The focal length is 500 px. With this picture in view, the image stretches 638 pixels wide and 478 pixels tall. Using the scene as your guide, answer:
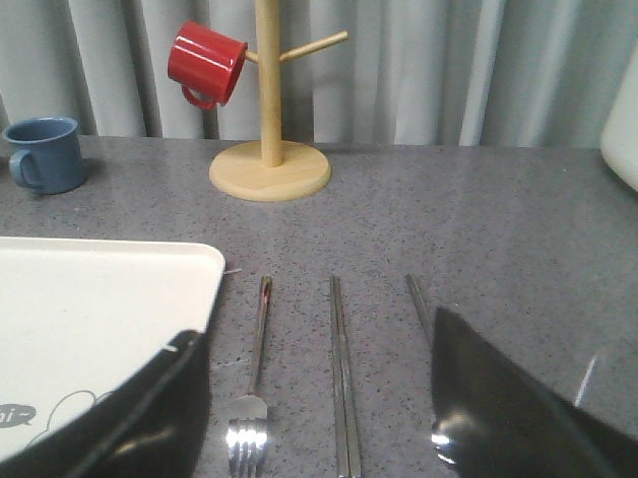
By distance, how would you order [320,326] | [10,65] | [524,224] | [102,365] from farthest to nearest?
1. [10,65]
2. [524,224]
3. [320,326]
4. [102,365]

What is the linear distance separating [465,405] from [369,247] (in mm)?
393

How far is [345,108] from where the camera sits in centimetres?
68.0

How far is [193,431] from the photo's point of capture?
10.4 cm

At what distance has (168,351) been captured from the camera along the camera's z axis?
100mm

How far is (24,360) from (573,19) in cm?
66.8

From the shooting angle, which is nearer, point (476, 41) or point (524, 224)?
point (524, 224)

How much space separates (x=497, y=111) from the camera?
68.3cm

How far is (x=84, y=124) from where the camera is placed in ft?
2.367

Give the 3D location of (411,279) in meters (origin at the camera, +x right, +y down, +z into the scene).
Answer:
(0.083, 0.036, 0.448)

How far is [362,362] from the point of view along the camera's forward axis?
37.1 cm

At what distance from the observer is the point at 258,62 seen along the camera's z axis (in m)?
0.538

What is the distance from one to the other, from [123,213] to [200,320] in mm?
195

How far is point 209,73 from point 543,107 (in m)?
0.432

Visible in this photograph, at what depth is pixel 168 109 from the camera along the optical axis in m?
0.693

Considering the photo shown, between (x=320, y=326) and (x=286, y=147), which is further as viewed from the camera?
(x=286, y=147)

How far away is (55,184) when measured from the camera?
0.554 metres

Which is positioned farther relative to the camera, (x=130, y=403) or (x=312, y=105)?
(x=312, y=105)

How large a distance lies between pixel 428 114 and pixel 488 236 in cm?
23.1

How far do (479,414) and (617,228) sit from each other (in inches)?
20.49

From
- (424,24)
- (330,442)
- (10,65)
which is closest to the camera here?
(330,442)

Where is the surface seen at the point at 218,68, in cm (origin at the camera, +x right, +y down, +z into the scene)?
(-10.6, -18.2, 52.9)

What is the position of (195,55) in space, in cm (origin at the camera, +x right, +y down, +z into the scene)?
(-13.0, -19.3, 52.3)
